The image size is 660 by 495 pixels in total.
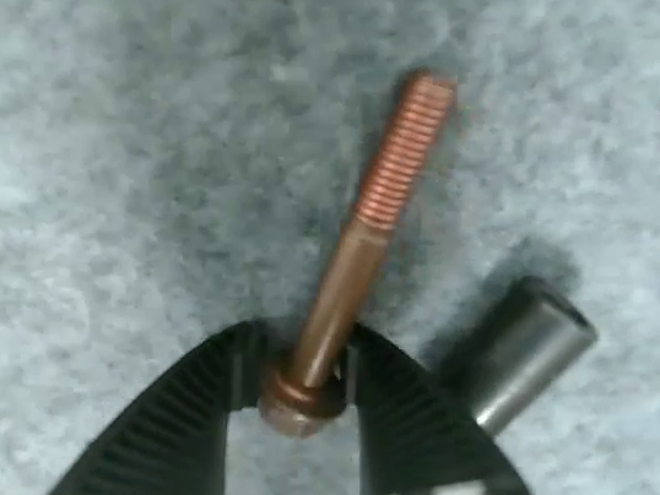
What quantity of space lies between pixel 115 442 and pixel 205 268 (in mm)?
38

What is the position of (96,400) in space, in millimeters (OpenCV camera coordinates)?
(-54, 35, 127)

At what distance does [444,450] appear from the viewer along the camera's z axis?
8.7cm

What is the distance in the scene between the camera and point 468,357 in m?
0.116

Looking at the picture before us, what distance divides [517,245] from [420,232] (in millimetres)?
20

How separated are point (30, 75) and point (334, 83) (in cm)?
5.2

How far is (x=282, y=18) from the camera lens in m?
0.091

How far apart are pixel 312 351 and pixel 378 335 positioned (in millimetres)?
16

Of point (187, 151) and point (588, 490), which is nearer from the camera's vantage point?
point (187, 151)

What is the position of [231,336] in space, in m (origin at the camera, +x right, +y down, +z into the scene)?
(-0.020, 0.018, 0.113)

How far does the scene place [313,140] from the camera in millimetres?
101

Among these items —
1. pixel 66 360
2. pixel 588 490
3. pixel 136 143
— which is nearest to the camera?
pixel 136 143

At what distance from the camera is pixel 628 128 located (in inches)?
4.06

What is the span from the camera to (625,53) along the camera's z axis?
3.81 inches

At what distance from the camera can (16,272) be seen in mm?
111

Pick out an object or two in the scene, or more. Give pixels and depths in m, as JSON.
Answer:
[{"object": "copper bolt", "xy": [351, 265], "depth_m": 0.099}, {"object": "loose sleeve", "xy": [530, 346], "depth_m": 0.107}]

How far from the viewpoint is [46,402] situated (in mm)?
126
